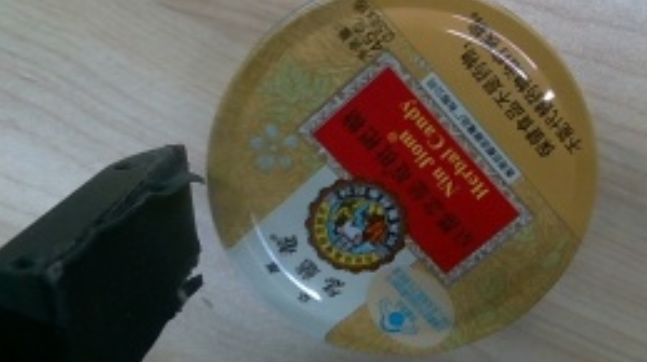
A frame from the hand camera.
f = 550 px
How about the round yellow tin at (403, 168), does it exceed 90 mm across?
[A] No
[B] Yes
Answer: [A]
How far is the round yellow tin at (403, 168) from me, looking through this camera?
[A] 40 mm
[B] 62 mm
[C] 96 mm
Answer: [C]
